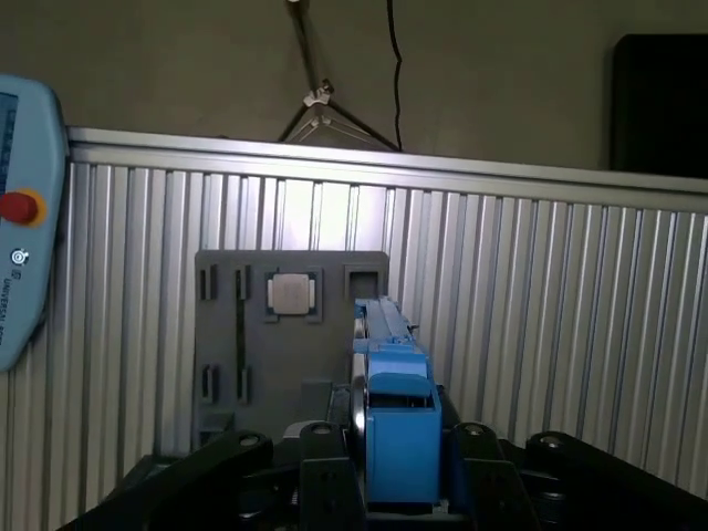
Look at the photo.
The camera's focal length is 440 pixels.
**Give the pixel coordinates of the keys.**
I don't see the keys anywhere in the frame.

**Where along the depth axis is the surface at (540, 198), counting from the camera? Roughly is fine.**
478 millimetres.

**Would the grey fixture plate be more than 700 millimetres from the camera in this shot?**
No.

